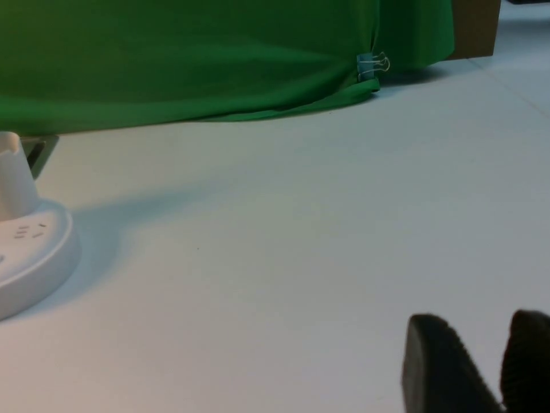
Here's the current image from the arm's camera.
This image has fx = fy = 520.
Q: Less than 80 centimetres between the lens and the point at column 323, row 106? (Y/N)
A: Y
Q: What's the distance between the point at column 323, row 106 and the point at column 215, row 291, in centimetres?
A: ~33.3 centimetres
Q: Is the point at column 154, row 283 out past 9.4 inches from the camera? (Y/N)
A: Y
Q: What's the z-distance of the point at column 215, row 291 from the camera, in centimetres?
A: Roughly 36.2 centimetres from the viewpoint.
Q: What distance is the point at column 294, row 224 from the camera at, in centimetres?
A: Approximately 42.5 centimetres.
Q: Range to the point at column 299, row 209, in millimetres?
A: It's about 445 millimetres away.
